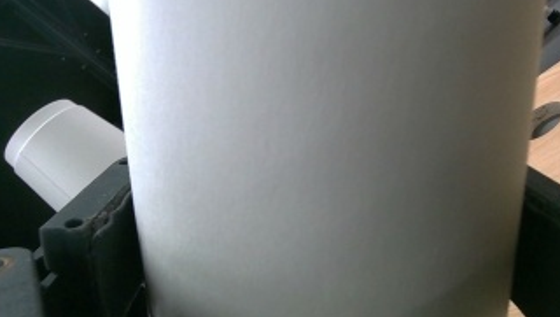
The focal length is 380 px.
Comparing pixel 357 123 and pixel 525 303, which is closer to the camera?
pixel 357 123

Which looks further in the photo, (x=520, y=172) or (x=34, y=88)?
(x=34, y=88)

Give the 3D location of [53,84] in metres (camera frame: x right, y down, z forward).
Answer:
(-1.044, -0.339, 1.733)

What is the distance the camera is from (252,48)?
5.0 centimetres

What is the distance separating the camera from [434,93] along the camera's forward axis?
51 mm

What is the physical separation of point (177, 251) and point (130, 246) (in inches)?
0.66

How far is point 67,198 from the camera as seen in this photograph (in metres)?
0.246

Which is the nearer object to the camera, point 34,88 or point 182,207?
point 182,207

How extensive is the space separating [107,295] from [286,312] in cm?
3.3

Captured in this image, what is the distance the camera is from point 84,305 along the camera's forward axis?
0.067 metres

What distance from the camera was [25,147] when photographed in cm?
24.4

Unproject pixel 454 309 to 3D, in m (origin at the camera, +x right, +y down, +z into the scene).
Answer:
(0.029, 0.025, 0.064)

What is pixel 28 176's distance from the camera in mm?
249

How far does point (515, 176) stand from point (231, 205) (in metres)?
0.047

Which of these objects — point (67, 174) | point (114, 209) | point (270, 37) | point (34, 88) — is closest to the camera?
point (270, 37)

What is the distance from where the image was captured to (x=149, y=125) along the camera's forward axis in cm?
6.1

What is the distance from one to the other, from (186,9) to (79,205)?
4.2 centimetres

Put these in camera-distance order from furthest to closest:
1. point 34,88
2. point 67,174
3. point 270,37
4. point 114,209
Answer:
point 34,88
point 67,174
point 114,209
point 270,37

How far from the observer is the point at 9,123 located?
1616mm

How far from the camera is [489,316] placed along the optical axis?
69mm

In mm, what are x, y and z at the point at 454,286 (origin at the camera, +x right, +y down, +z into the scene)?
(28, 21, 62)

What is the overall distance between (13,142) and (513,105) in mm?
282
